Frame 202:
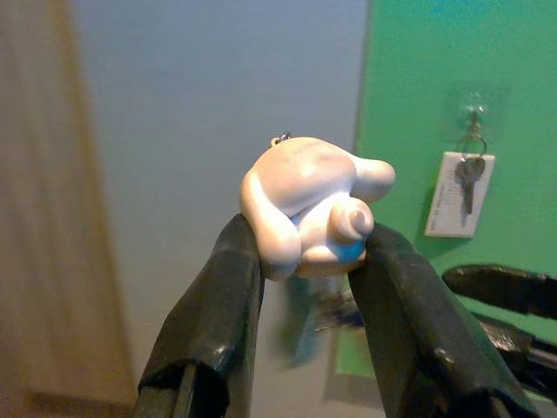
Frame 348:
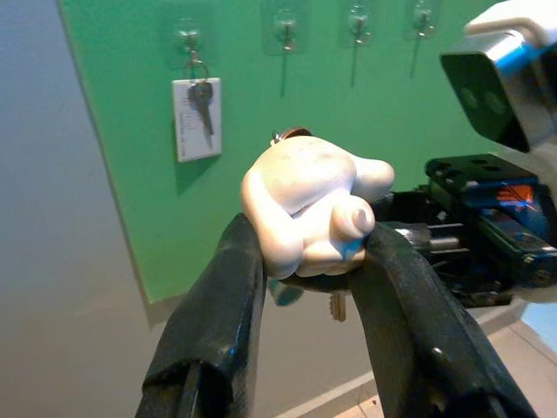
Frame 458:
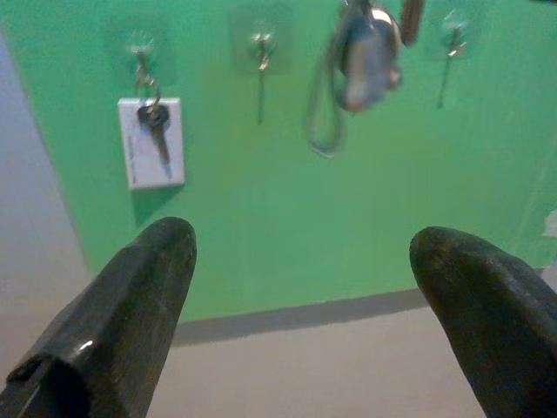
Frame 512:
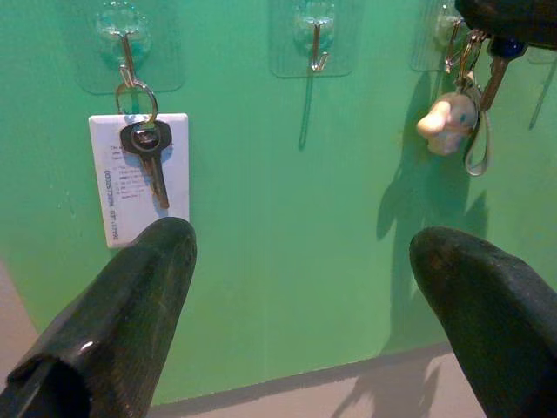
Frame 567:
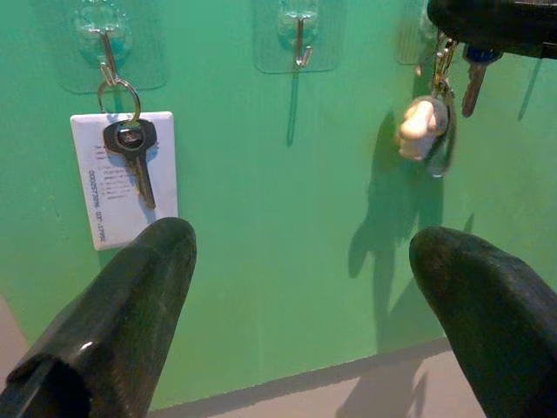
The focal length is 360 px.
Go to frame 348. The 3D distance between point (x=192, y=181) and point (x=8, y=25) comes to 21 centimetres.
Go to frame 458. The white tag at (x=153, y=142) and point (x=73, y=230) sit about 14 centimetres from each other.
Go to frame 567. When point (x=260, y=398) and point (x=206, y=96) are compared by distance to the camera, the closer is point (x=206, y=96).
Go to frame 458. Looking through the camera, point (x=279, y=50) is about 32 centimetres away.
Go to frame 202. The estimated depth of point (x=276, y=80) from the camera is 34 centimetres.
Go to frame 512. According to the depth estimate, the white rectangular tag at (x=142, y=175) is 21 centimetres from the camera.
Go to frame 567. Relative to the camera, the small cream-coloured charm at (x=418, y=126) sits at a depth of 22 centimetres.
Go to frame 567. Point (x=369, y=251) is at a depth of 31 centimetres.
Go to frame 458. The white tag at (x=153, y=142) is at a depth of 33 centimetres.
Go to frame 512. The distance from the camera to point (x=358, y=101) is 23 centimetres.
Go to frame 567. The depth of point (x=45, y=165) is 20 centimetres.
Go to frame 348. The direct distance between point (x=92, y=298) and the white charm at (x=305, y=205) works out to 47 centimetres.
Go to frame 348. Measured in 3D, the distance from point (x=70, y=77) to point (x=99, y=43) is 4 centimetres.
